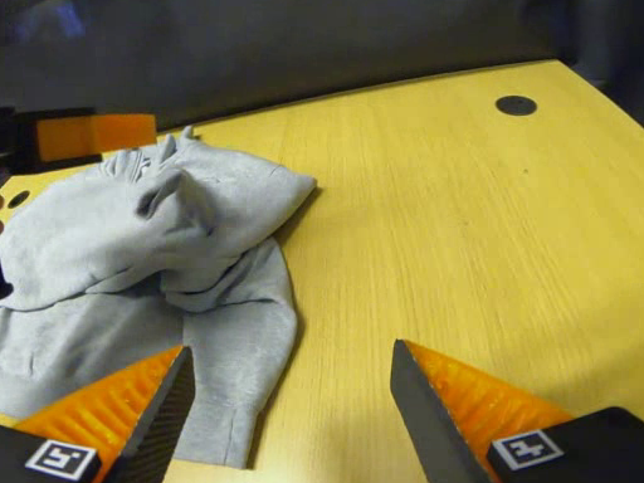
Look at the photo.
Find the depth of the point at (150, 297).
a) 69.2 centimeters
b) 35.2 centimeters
b)
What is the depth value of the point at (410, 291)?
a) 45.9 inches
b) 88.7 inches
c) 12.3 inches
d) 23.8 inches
c)
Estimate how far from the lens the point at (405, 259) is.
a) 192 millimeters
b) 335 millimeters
b)
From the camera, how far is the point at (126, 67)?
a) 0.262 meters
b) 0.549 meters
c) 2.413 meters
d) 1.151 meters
b)
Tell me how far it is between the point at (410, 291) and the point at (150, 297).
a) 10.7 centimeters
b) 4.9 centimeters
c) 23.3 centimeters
c)
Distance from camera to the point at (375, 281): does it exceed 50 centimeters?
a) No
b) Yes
a)
